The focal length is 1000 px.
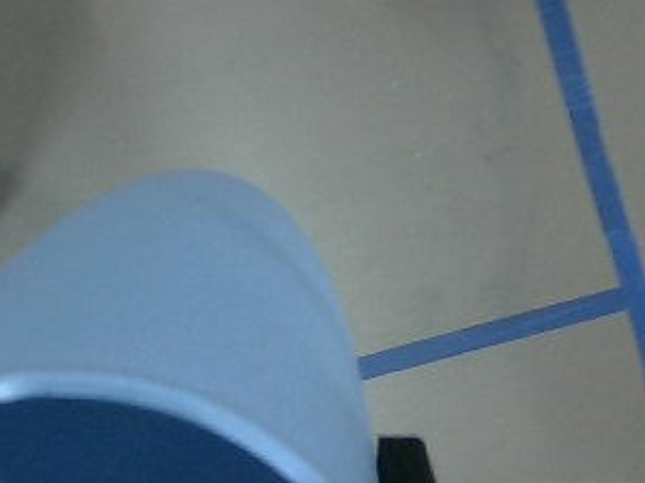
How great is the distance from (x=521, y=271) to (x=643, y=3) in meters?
0.107

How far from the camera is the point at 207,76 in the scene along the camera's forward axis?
1.175ft

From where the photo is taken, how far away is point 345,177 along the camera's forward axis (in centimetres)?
37.0

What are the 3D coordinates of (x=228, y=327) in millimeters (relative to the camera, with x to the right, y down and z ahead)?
(-13, 12, 145)

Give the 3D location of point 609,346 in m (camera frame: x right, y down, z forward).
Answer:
(0.109, 0.040, 0.391)

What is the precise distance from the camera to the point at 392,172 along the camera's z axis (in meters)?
0.369

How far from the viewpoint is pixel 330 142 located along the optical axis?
0.365 meters

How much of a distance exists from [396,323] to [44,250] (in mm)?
235

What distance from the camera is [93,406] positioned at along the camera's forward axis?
8.42 inches

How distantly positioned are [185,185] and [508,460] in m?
0.235

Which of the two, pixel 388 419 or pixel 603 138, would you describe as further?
pixel 388 419

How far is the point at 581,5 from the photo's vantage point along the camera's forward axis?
1.131ft

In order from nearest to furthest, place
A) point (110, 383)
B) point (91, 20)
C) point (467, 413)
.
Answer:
point (110, 383) → point (91, 20) → point (467, 413)

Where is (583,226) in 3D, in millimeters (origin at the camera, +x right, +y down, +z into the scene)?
(96, -6, 374)

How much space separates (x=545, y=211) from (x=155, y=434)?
0.665 ft

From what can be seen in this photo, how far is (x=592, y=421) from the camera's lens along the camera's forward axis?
0.402 meters

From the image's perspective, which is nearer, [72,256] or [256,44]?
[72,256]

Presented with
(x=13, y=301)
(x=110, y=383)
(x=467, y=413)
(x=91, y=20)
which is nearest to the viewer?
(x=110, y=383)

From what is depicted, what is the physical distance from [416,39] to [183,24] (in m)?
0.083

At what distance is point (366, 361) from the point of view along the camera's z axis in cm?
39.7

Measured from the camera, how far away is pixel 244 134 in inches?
14.39

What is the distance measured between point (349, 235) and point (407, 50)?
0.073 metres
